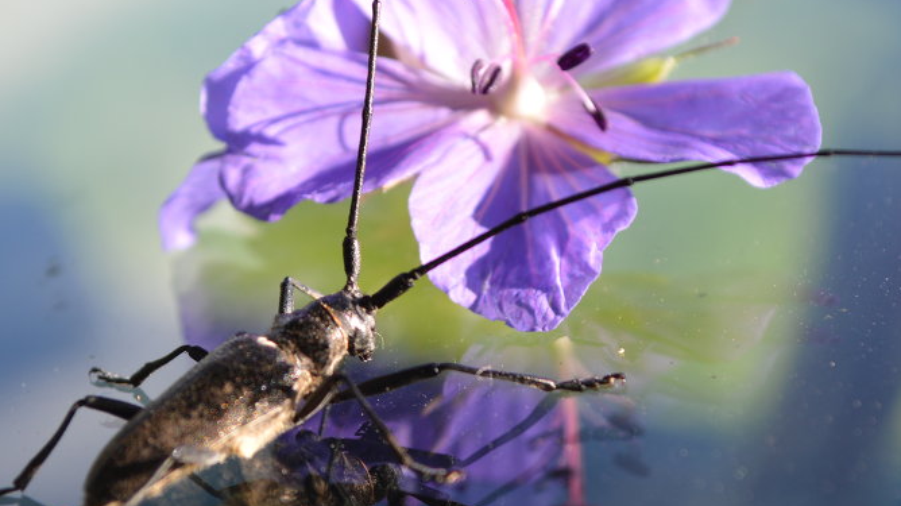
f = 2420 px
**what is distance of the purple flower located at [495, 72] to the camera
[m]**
0.157

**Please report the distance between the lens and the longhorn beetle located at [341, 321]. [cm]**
14.5

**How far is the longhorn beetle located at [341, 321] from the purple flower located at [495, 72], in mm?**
22

